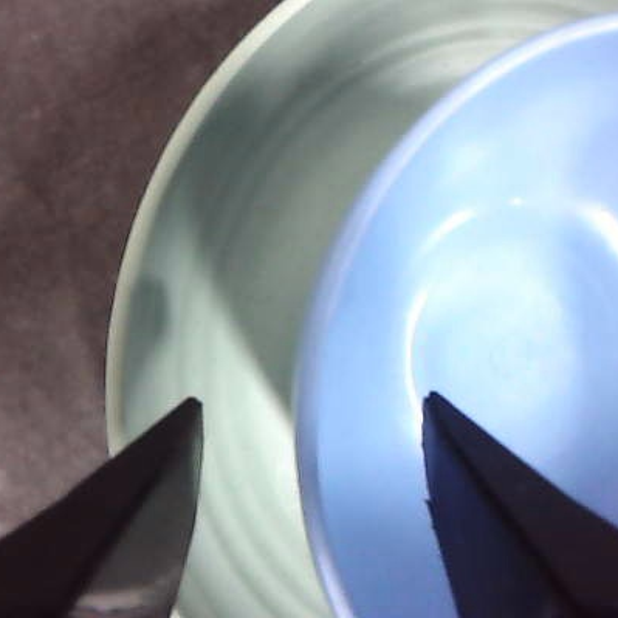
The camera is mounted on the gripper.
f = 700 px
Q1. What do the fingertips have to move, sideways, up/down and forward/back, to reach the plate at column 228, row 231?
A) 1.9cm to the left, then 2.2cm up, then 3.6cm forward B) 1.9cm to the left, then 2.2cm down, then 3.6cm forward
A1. A) 1.9cm to the left, then 2.2cm up, then 3.6cm forward

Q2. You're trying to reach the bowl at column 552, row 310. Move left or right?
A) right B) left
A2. A) right

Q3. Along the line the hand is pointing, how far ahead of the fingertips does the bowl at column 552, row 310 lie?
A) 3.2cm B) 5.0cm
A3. B) 5.0cm

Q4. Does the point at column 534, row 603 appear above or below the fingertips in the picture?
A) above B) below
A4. B) below

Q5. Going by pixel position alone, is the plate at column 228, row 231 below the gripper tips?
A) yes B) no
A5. B) no

